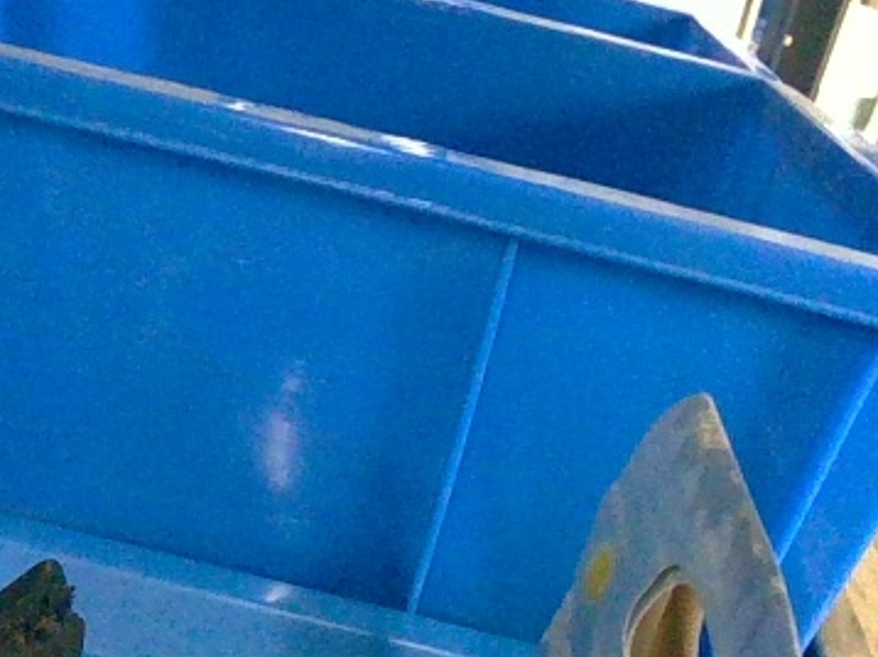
Input: Check whether the bin near (64,256) lies right of the TCP. Answer yes or no.
Output: No.
